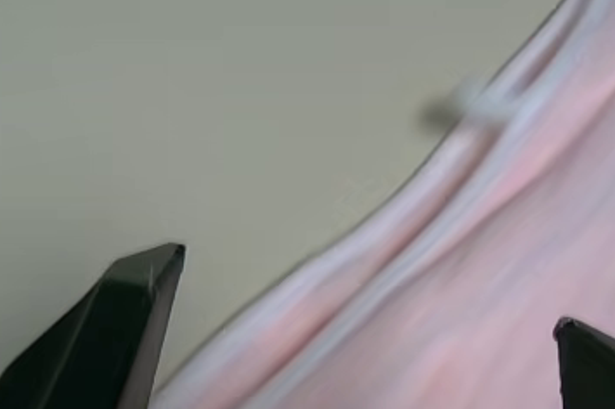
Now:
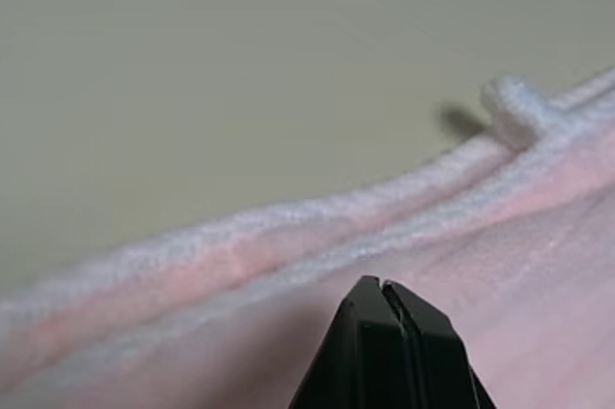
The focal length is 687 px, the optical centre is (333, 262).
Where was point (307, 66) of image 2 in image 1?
[302, 102]
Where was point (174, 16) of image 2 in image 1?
[184, 96]
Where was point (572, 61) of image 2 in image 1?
[523, 5]
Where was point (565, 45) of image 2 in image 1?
out of view
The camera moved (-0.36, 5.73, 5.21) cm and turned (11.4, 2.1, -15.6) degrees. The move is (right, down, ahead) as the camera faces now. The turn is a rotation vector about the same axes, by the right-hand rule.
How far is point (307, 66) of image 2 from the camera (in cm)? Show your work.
Same point in image 1: (302, 102)
Lens distortion: small
With the camera's turn undone = (302, 102) rotated by (-11.4, -2.1, 15.6) degrees = (303, 234)
Parallax in y = 234 − 66 = 168 px
Pixels from centre = 234 − 262 = -28 px
Depth = (focal length × move down − pixels from centre × move ahead) ÷ parallax = (687 × 5.73 − (-28) × 5.21) ÷ 168 = (3936.51 − (-145.88)) ÷ 168 = 4082.39 ÷ 168 = 24.3 cm
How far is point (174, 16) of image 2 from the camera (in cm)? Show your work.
Same point in image 1: (184, 96)
Lens distortion: small
With the camera's turn undone = (184, 96) rotated by (-11.4, -2.1, 15.6) degrees = (194, 197)
Parallax in y = 197 − 16 = 181 px
Pixels from centre = 197 − 262 = -65 px
Depth = (focal length × move down − pixels from centre × move ahead) ÷ parallax = (687 × 5.73 − (-65) × 5.21) ÷ 181 = (3936.51 − (-338.65)) ÷ 181 = 4275.16 ÷ 181 = 23.6 cm
